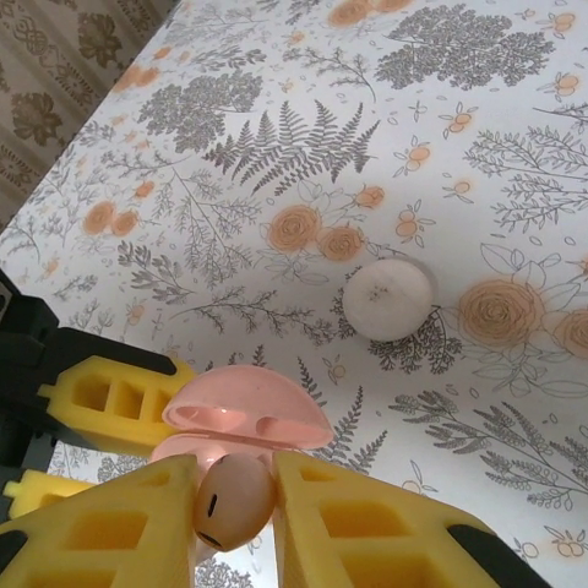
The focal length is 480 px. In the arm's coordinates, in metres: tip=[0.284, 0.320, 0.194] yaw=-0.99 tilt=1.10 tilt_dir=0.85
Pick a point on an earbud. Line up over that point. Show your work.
Earbud: at (234, 500)
Spot straight below the gripper: (235, 475)
Offset right in the picture ≈ 0.005 m
Offset up in the picture ≈ -0.007 m
Picture right, in the arm's axes = (cos(yaw), sin(yaw)) = (cos(-0.99), sin(-0.99)) = (0.549, -0.836)
Picture up, in the arm's axes = (-sin(yaw), cos(yaw)) = (0.836, 0.549)
Move = offset right × picture right + offset up × picture up = 0.005 × (0.549, -0.836) + (-0.007) × (0.836, 0.549) = (-0.003, -0.008) m
Goal = tip + move = (0.284, 0.320) + (-0.003, -0.008) = (0.281, 0.312) m
Length of the move = √((-0.003)² + (-0.008)²) = 0.009 m
Already lined up (within 0.02 m)? 0.009 < 0.02, so yes
